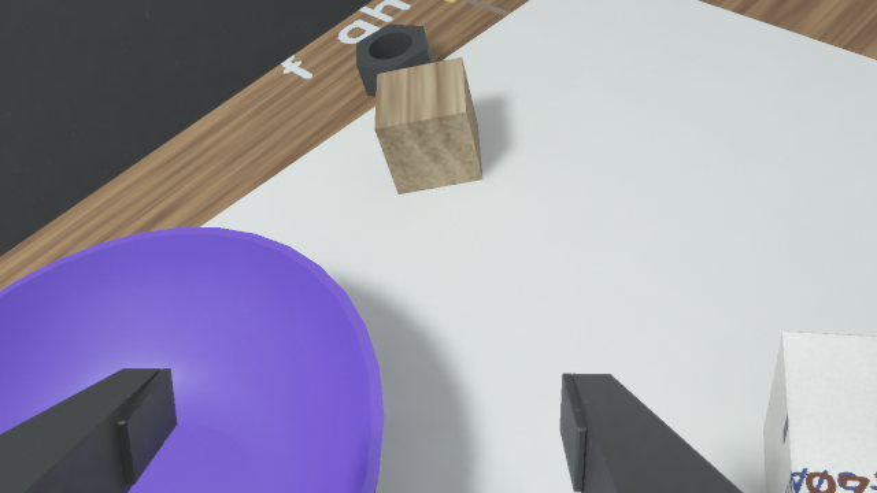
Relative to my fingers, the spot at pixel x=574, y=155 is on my right.
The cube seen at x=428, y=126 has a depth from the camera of 28 centimetres.
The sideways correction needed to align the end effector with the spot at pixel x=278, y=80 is 7 centimetres to the left.
